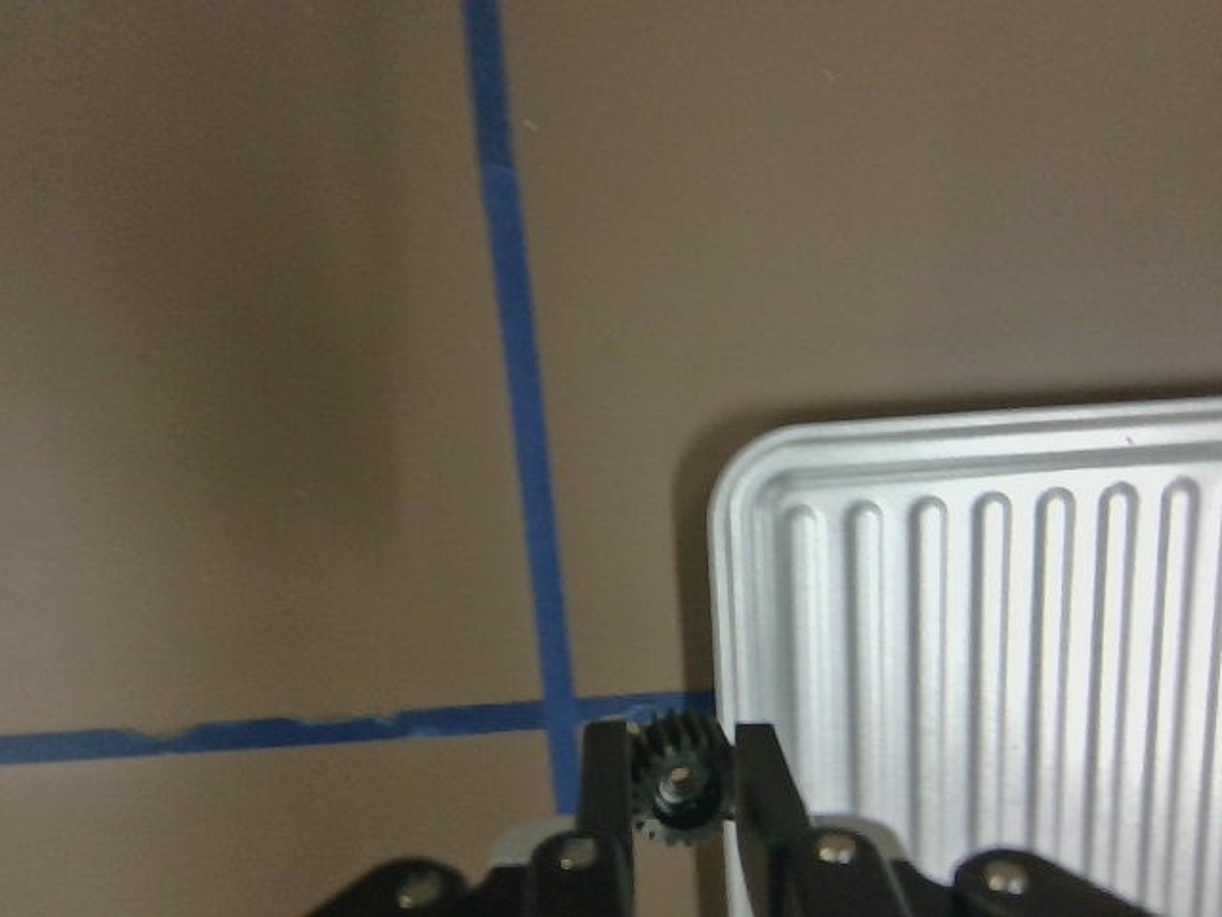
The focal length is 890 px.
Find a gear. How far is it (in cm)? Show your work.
Location: (680, 753)
Edge pixels: (682, 713), (682, 843)
Span in the image = 843 - 713 = 130 px
Physical span: about 2.2 cm
Distance = focal length * physical span / span in the image = 890 * 2.2 / 130 = 15.1 cm
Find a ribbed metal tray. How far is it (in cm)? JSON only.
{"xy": [969, 619], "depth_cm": 29.9}
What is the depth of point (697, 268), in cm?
27.2
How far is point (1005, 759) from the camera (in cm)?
31.0
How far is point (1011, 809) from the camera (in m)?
0.314
